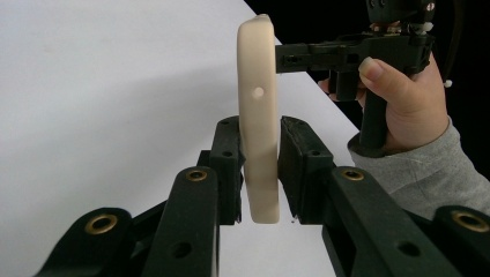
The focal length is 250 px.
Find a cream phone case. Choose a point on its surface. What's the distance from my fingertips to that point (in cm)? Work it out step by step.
Where the fingertips would meet: pixel (267, 153), depth ≈ 11.2 cm
Cream phone case: pixel (255, 45), depth ≈ 8.4 cm
Forward = object depth − fingertip depth = 8.4 − 11.2 = -2.8 cm
Right of the fingertips ≈ -0.7 cm
Down from the fingertips ≈ -3.8 cm
Distance = √(forward² + right² + down²) = √((-2.8)² + (-0.7)² + (-3.8)²) = 4.8 cm
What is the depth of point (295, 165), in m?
0.087
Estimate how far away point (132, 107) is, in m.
0.240
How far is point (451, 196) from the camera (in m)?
0.268
